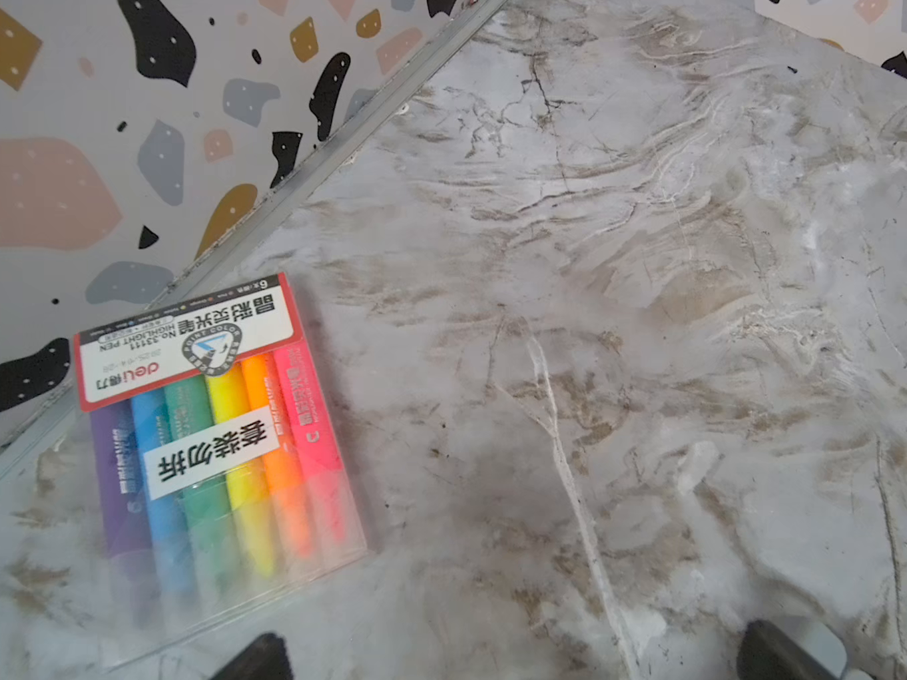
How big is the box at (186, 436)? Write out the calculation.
Real span ≈ 13.4 cm
Endpoints: (150, 311), (239, 614)
Span in the image = √((239 − 150)² + (614 − 311)²) = 316 px
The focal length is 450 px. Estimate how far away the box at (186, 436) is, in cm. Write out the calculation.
Depth = focal length × real span / span in the image = 450 × 13.4 / 316 = 19.1 cm
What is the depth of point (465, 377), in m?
0.22
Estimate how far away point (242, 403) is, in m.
0.19
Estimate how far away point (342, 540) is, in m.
0.17
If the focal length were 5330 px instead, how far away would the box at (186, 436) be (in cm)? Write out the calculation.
Depth = focal length × real span / span in the image = 5330 × 13.4 / 316 = 226.0 cm
